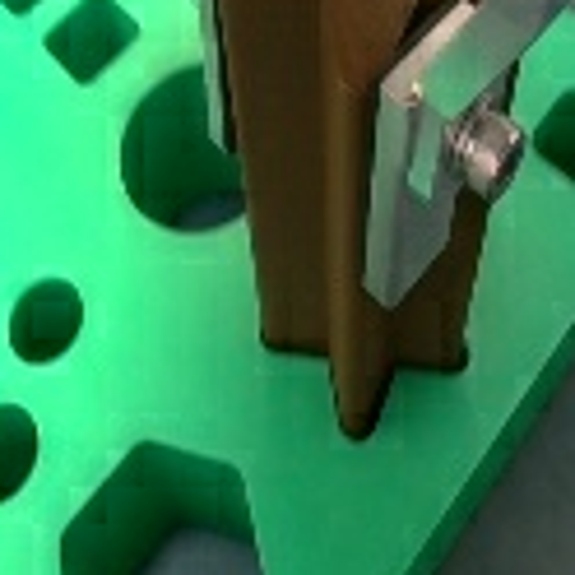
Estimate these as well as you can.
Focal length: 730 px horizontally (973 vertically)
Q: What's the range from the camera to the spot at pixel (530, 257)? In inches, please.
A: 8.1 in
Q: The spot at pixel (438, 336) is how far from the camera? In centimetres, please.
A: 18.0 cm
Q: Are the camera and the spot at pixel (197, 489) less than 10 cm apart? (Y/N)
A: N
